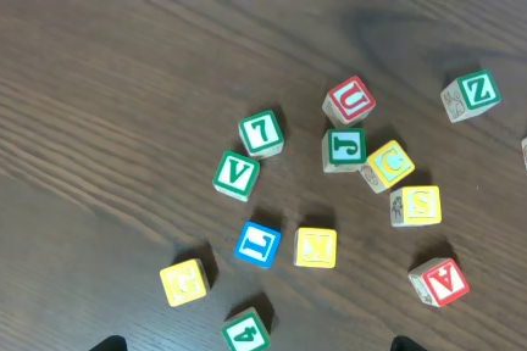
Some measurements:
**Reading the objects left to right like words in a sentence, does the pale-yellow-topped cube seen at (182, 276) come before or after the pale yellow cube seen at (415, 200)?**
Before

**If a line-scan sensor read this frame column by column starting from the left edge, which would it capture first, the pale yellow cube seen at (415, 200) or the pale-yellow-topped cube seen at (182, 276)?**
The pale-yellow-topped cube

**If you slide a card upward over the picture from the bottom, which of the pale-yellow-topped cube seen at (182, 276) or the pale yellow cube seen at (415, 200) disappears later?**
The pale yellow cube

